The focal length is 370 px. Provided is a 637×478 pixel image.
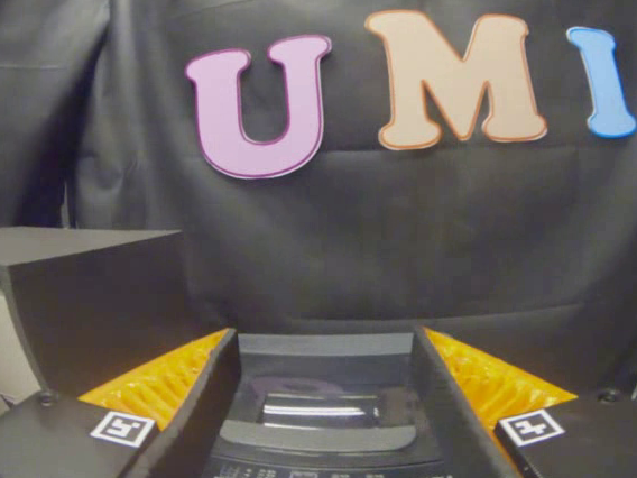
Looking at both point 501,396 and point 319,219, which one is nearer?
point 501,396

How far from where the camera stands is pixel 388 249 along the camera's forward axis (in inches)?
25.75

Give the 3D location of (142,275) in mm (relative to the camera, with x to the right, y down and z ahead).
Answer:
(-196, 52, 379)

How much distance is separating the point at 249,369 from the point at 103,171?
1.857ft

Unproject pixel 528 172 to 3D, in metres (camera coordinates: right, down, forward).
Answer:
(0.392, -0.132, 0.594)

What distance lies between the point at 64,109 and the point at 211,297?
561 millimetres

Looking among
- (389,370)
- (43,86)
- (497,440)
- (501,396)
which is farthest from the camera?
(43,86)

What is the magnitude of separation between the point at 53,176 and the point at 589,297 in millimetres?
1186

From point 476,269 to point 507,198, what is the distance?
16.4 cm

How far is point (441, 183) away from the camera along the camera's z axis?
61.9cm

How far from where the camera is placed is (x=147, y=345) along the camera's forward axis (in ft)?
1.251

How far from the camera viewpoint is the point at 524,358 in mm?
661

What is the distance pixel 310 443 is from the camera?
31.2cm

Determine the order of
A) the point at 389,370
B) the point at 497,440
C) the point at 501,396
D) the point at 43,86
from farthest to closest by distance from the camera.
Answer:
the point at 43,86 > the point at 389,370 > the point at 501,396 > the point at 497,440

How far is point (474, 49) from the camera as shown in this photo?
55.8 centimetres

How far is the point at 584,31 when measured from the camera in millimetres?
511

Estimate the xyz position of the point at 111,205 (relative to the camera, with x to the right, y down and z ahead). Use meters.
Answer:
(-0.449, -0.068, 0.706)

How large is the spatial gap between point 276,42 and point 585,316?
3.027 ft

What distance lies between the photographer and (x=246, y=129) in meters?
0.652

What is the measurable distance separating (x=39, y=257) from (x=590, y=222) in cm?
84.6

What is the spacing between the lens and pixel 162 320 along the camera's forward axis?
0.424m

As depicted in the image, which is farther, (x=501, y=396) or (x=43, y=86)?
(x=43, y=86)

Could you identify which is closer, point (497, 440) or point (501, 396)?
point (497, 440)
